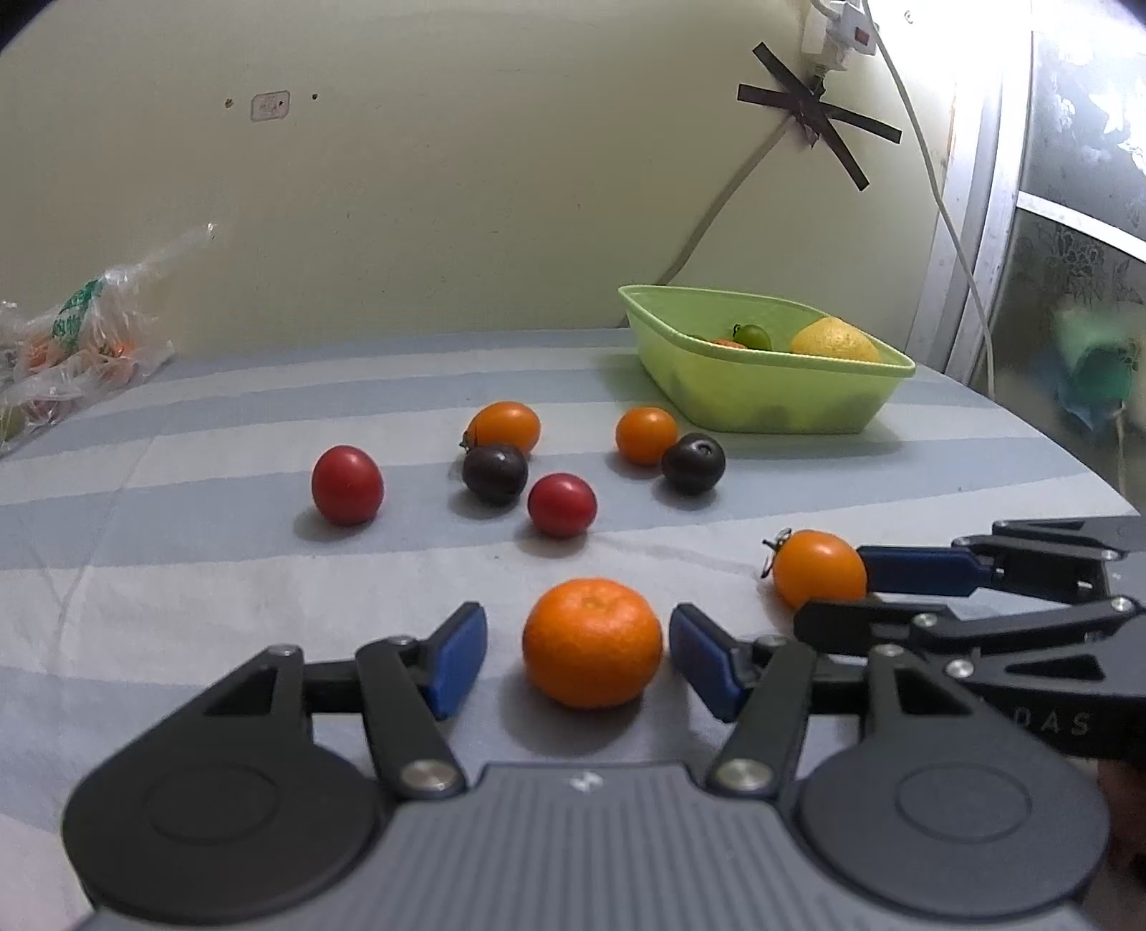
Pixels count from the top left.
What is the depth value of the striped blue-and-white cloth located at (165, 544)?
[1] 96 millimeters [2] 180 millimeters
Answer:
2
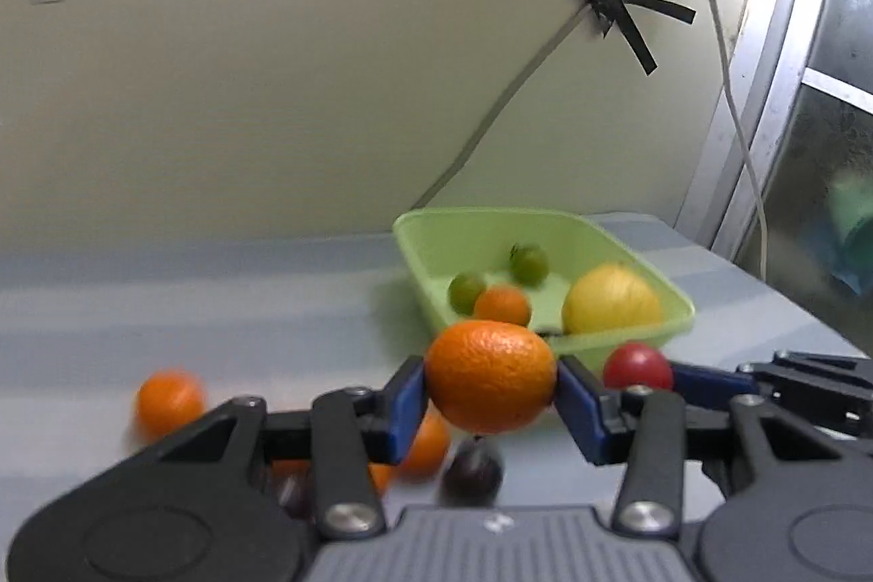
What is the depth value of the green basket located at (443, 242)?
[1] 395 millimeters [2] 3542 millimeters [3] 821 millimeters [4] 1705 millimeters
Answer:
1
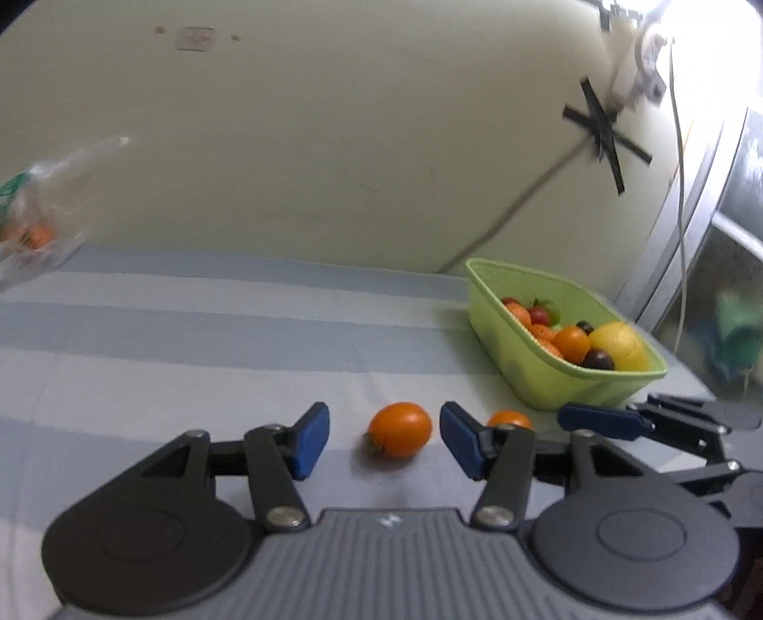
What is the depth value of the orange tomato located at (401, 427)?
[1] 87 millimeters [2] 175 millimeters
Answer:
2
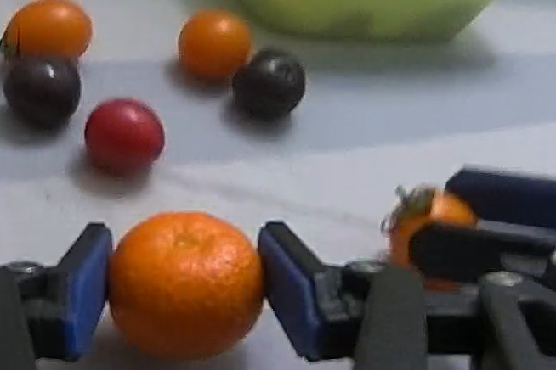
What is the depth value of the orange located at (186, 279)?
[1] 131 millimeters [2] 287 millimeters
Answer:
1
